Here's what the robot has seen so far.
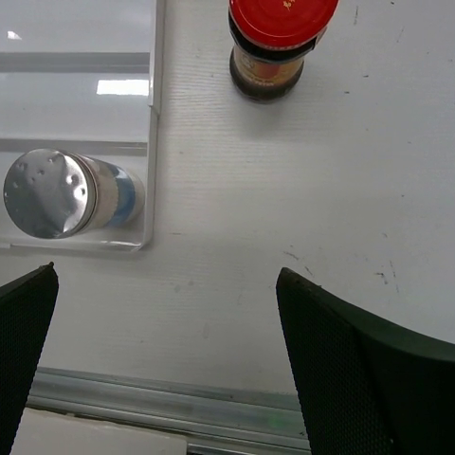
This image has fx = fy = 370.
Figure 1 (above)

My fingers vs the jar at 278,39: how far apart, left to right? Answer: 0.065 m to the right.
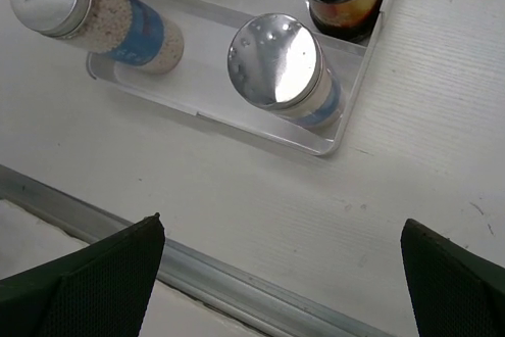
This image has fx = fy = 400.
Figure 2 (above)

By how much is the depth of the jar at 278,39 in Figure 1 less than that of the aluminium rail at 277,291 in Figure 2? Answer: 0.185 m.
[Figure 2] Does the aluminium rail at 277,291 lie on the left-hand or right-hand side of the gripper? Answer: Left.
